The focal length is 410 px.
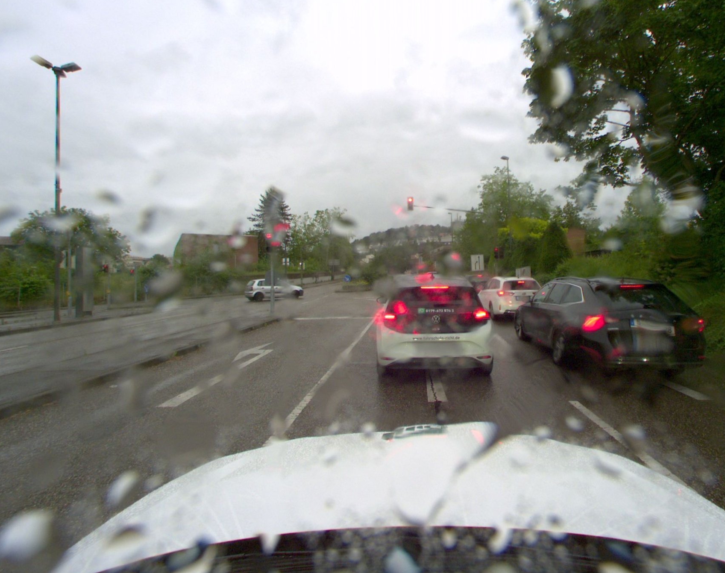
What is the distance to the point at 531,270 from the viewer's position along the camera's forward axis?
26.1 metres

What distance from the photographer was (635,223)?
69.1ft

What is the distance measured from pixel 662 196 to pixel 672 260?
15.5 ft

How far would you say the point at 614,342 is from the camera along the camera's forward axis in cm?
515

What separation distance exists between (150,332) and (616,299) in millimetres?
12282

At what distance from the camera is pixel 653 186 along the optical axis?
1191 cm

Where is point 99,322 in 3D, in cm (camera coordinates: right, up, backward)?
(-1021, -136, -1771)

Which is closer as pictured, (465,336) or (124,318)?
(465,336)

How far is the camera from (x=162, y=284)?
40.5 m

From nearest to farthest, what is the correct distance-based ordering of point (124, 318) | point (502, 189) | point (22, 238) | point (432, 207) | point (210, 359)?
1. point (210, 359)
2. point (124, 318)
3. point (432, 207)
4. point (502, 189)
5. point (22, 238)

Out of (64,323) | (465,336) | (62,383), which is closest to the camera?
(465,336)

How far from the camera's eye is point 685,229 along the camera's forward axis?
33.2ft

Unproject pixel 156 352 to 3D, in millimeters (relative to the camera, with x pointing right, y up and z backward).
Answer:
(-3885, -1230, -8503)

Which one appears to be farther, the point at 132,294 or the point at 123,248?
the point at 123,248

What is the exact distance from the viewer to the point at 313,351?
8.66 metres

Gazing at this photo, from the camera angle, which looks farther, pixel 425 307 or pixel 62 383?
pixel 62 383

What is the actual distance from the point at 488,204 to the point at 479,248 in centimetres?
856

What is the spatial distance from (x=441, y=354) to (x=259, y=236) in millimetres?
79349

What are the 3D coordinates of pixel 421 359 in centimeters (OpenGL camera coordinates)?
(85, -101, -580)

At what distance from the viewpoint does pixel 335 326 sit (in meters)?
12.8

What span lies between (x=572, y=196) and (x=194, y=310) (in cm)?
1853

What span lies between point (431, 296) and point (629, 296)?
2644 millimetres

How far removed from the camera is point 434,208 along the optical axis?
95.8 ft
